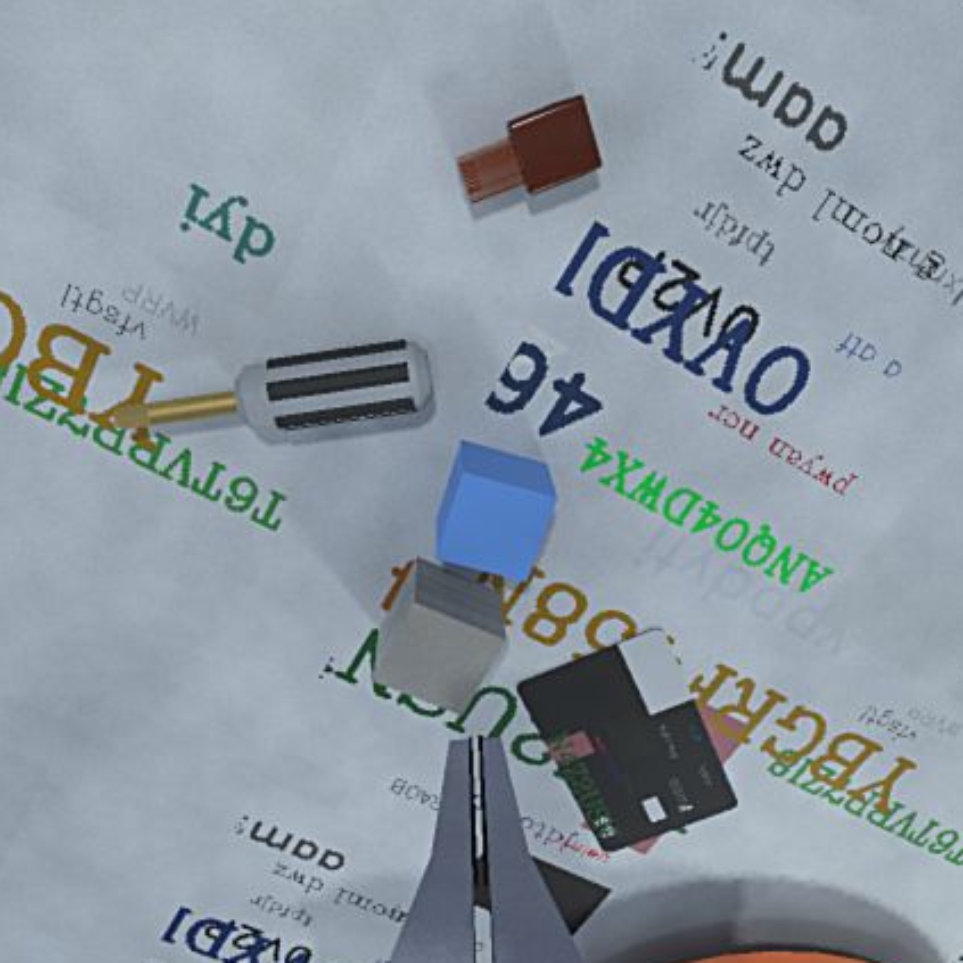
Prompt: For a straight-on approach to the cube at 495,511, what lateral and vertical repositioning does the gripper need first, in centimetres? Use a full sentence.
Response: In the wrist camera view, aligning the jaws with the cube at 495,511 takes a move of 0.7 cm right and 1.6 cm up.

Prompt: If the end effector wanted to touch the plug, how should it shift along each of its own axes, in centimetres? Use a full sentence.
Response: For the tool tip to get to the plug, move it 1.7 cm right, 10.7 cm up and 10.4 cm forward.

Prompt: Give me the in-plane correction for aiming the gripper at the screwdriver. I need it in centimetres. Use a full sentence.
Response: To center the screwdriver on the tool axis, the gripper moves 4.4 cm left and 4.8 cm up.

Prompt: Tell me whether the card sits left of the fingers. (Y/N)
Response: N

